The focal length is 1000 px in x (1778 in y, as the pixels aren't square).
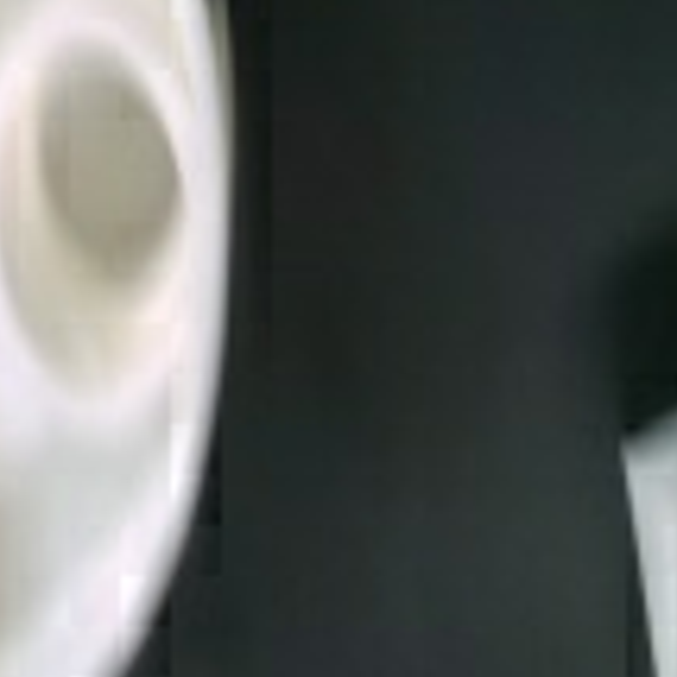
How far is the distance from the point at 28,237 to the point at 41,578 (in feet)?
0.113

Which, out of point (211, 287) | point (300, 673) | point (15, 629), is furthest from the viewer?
point (300, 673)

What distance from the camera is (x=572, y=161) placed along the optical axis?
0.540ft

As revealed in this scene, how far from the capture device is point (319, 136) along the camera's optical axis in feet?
0.526

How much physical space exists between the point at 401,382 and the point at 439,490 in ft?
0.043

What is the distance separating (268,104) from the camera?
15.9 centimetres

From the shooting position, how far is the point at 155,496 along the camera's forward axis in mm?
140

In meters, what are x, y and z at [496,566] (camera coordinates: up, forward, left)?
(-0.022, 0.177, -0.028)

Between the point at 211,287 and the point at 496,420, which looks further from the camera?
the point at 496,420

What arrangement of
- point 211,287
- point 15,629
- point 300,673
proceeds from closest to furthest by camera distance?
point 211,287 → point 15,629 → point 300,673

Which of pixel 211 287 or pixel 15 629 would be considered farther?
pixel 15 629

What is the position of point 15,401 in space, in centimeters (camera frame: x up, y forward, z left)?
(-0.6, 15.3, 5.0)

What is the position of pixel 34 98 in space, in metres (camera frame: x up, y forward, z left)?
(0.018, 0.134, 0.041)

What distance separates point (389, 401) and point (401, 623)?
0.024 metres

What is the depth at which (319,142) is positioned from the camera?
161mm

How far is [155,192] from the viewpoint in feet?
0.493

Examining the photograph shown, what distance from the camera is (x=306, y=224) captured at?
16.3 cm

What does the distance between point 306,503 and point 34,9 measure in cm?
6.4

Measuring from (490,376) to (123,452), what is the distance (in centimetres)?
6.2

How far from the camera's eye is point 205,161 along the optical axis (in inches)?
5.07

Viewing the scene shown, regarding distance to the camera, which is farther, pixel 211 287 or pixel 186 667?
pixel 186 667

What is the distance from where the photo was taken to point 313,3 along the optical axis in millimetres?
156

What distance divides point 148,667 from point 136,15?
0.235 feet
